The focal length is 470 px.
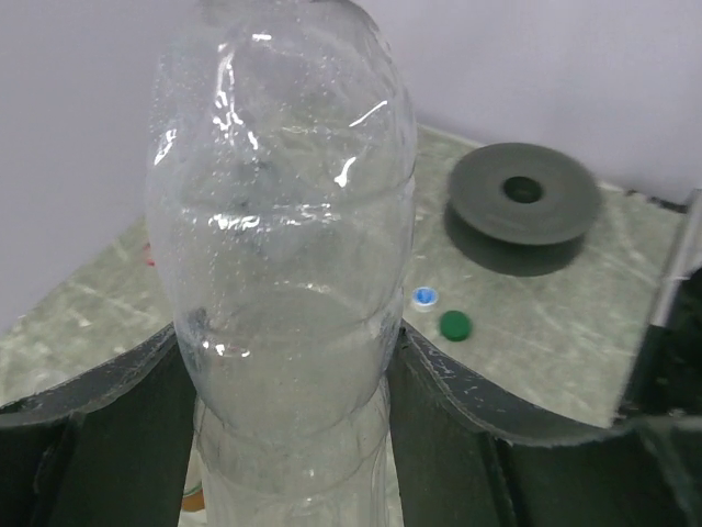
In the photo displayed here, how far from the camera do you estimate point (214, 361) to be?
0.405ft

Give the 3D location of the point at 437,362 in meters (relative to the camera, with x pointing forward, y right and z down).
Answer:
(0.104, 0.018, 0.022)

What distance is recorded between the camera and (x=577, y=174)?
671 millimetres

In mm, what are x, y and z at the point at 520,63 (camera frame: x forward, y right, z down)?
(742, 258, -306)

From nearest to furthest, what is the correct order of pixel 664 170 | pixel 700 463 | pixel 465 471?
pixel 700 463 < pixel 465 471 < pixel 664 170

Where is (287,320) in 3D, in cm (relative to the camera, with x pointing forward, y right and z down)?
(12.3, -1.7, 1.5)

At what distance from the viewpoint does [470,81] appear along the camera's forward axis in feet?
2.643

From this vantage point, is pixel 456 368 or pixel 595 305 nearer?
pixel 456 368

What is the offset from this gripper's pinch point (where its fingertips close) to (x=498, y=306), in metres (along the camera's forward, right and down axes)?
(0.472, 0.205, 0.037)

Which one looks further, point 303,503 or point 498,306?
point 498,306

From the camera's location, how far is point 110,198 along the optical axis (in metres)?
0.692

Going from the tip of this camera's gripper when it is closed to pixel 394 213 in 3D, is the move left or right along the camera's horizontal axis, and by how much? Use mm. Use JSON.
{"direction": "right", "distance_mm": 29}

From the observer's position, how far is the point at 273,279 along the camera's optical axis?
0.122 meters

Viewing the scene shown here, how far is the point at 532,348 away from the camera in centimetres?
58.2

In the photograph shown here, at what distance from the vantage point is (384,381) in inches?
5.62

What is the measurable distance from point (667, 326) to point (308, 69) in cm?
59.4

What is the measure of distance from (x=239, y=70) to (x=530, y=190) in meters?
0.613

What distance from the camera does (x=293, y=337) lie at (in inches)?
4.86

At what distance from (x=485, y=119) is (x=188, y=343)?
821mm

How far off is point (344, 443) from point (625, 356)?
1.782 ft

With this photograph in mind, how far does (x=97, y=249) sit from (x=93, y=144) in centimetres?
16.5

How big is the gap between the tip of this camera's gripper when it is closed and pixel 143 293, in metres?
0.577

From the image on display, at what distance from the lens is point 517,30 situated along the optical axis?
0.710 meters

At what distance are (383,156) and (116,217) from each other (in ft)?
2.282

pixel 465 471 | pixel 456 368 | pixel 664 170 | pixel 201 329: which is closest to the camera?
pixel 465 471

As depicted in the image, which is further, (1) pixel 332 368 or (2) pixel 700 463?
(1) pixel 332 368

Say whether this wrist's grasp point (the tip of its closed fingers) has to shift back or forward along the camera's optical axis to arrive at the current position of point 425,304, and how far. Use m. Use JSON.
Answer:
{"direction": "forward", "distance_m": 0.466}
